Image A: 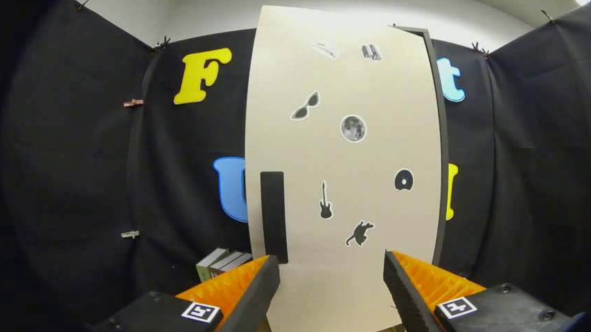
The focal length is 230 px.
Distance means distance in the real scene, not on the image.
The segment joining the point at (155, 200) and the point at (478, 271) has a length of 168.7 cm.
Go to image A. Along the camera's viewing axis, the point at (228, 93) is 87.4 cm out.
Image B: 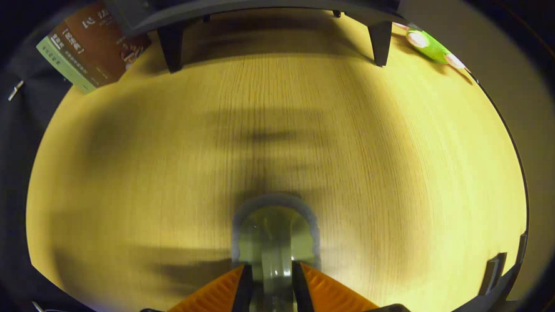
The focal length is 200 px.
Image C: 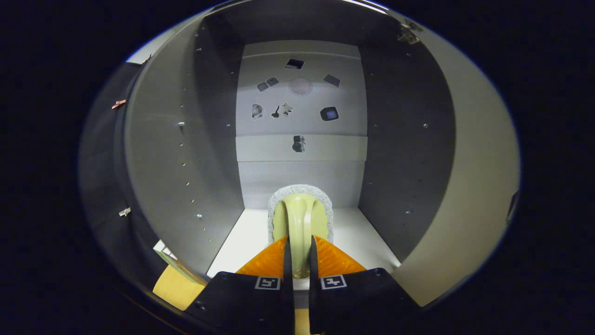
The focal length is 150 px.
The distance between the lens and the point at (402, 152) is 23.2 cm.
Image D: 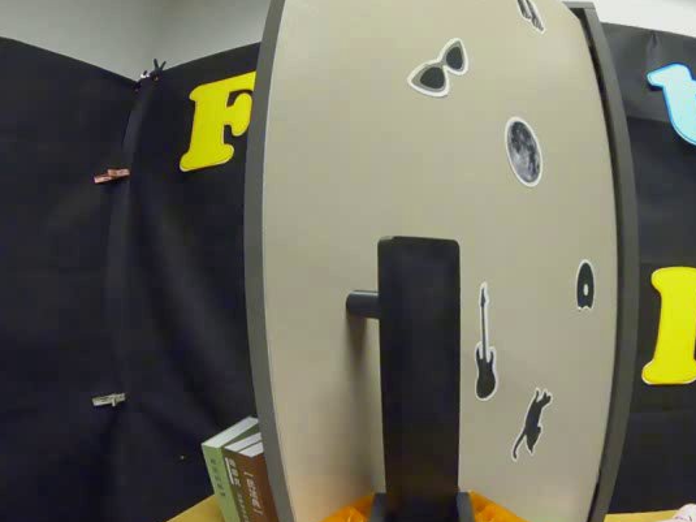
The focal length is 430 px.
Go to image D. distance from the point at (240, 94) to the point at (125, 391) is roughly 93.3 cm
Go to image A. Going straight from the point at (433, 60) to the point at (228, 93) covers 76.7 cm.
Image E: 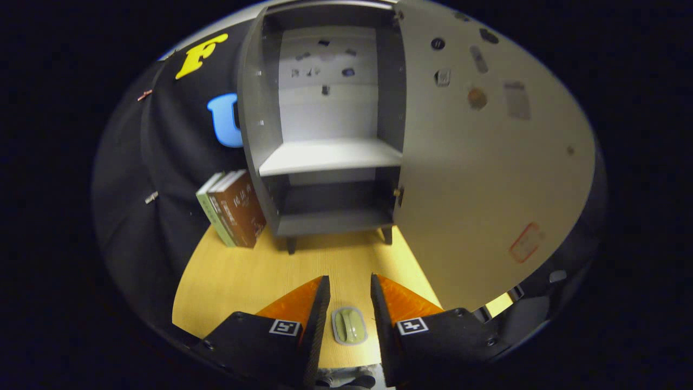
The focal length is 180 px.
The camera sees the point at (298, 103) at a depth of 49.0 cm.
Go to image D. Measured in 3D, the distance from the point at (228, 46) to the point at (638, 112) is 105.8 cm.
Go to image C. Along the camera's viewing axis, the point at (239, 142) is 36.3 cm out.
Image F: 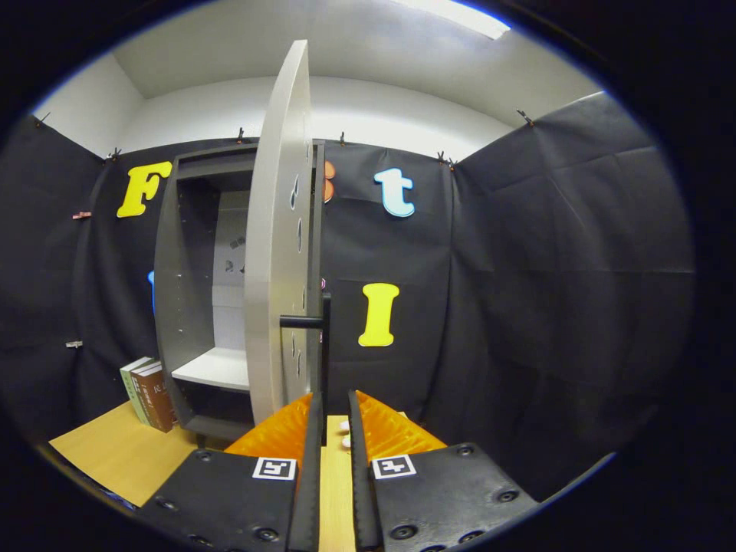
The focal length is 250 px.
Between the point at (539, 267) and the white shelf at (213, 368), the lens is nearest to the white shelf at (213, 368).
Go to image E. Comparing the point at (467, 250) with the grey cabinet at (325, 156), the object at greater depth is the grey cabinet at (325, 156).
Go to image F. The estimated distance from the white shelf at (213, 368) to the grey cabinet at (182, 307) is 20.1 cm.
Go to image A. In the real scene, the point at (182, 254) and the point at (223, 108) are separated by 75.9 cm, point to point.
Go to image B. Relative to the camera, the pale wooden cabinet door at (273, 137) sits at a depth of 18.6 cm.
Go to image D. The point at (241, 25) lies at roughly 104.7 cm from the camera.
